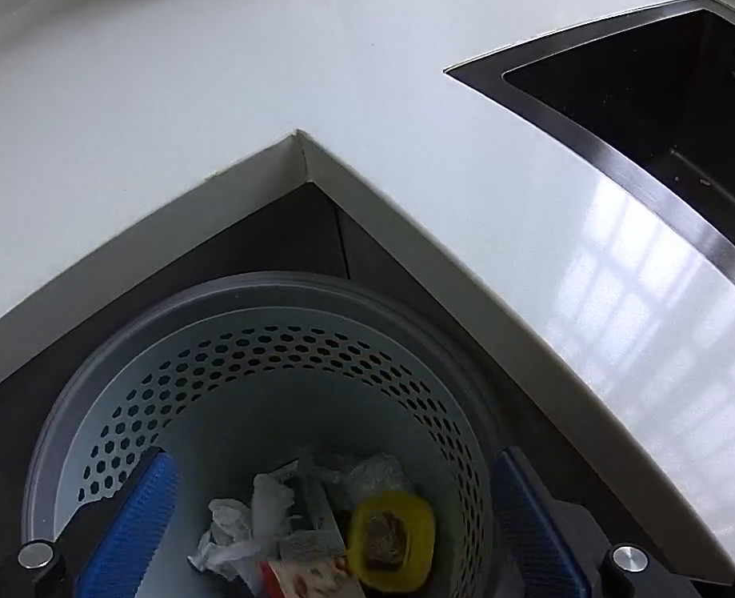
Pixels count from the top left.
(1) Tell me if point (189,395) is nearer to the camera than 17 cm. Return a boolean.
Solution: false
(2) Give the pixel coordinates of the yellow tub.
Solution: (392,541)
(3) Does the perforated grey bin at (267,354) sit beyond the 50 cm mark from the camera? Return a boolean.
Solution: false
